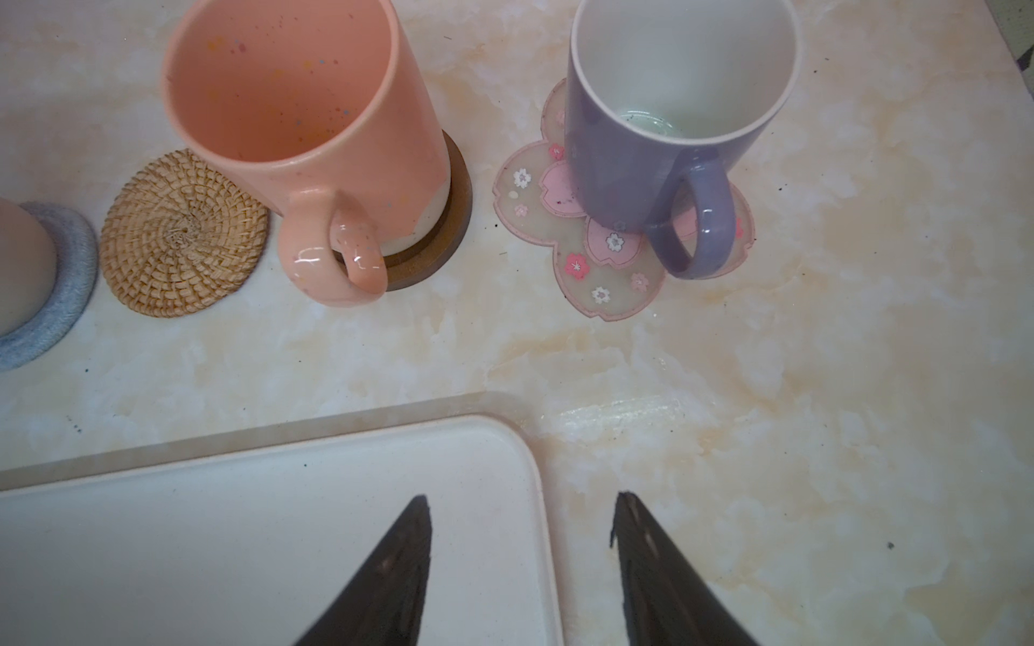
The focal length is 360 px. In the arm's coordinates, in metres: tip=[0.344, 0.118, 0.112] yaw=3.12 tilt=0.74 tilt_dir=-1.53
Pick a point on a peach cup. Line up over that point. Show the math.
Peach cup: pixel (303, 111)
Spot straight below the gripper: (531, 474)
Error right in the picture ~ -0.119 m
Error up in the picture ~ 0.169 m
Picture right, in the arm's axes = (cos(yaw), sin(yaw)) = (cos(3.12), sin(3.12)) = (-1.000, 0.022)
Picture up, in the arm's axes = (-sin(yaw), cos(yaw)) = (-0.022, -1.000)
Move = error right * picture right + error up * picture up = -0.119 * (-1.000, 0.022) + 0.169 * (-0.022, -1.000) = (0.115, -0.172) m
New position = tip + move = (0.344, 0.118) + (0.115, -0.172) = (0.459, -0.054) m
Length of the move = sqrt(0.115**2 + (-0.172)**2) = 0.207 m
Already lined up (within 0.02 m)? 0.207 >= 0.02, so no
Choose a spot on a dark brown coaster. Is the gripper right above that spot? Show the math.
Dark brown coaster: pixel (448, 234)
Spot straight below the gripper: (531, 474)
Error right in the picture ~ -0.049 m
Error up in the picture ~ 0.123 m
Picture right, in the arm's axes = (cos(yaw), sin(yaw)) = (cos(3.12), sin(3.12)) = (-1.000, 0.022)
Picture up, in the arm's axes = (-sin(yaw), cos(yaw)) = (-0.022, -1.000)
Move = error right * picture right + error up * picture up = -0.049 * (-1.000, 0.022) + 0.123 * (-0.022, -1.000) = (0.046, -0.124) m
New position = tip + move = (0.344, 0.118) + (0.046, -0.124) = (0.390, -0.006) m
Length of the move = sqrt(0.046**2 + (-0.124)**2) = 0.132 m
Lined up (within 0.02 m)? 0.132 >= 0.02, so no
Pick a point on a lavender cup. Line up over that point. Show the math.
Lavender cup: pixel (672, 139)
Spot straight below the gripper: (531, 474)
Error right in the picture ~ 0.054 m
Error up in the picture ~ 0.114 m
Picture right, in the arm's axes = (cos(yaw), sin(yaw)) = (cos(3.12), sin(3.12)) = (-1.000, 0.022)
Picture up, in the arm's axes = (-sin(yaw), cos(yaw)) = (-0.022, -1.000)
Move = error right * picture right + error up * picture up = 0.054 * (-1.000, 0.022) + 0.114 * (-0.022, -1.000) = (-0.057, -0.113) m
New position = tip + move = (0.344, 0.118) + (-0.057, -0.113) = (0.287, 0.005) m
Length of the move = sqrt((-0.057)**2 + (-0.113)**2) = 0.127 m
Already lined up (within 0.02 m)? 0.127 >= 0.02, so no
